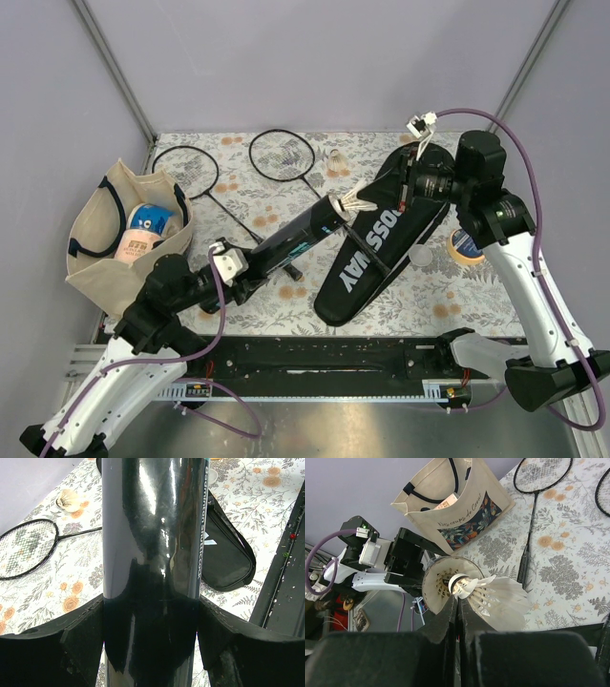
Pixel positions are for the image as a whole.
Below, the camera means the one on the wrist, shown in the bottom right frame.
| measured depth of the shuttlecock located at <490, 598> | 0.16 meters. |
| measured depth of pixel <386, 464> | 0.64 meters. |
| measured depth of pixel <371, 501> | 0.70 meters. |
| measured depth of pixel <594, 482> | 0.54 meters. |
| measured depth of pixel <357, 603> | 1.01 meters. |
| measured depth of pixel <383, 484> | 0.67 meters. |
